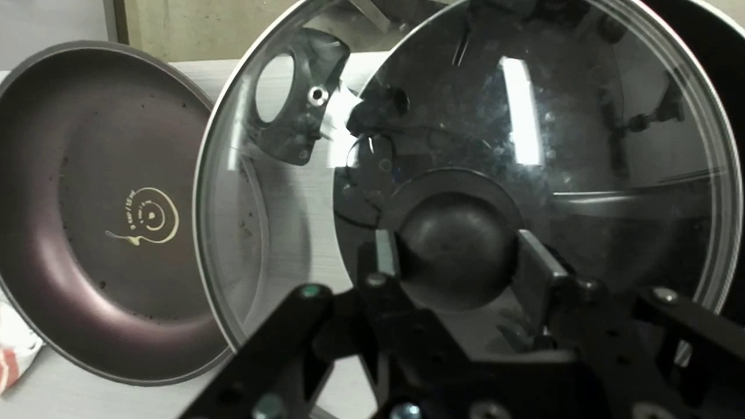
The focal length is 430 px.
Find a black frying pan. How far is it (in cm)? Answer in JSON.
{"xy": [105, 114], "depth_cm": 42.3}
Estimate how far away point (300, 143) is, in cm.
23.4
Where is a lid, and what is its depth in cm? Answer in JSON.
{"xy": [531, 120], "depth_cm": 21.1}
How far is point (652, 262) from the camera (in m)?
0.21
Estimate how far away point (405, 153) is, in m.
0.22
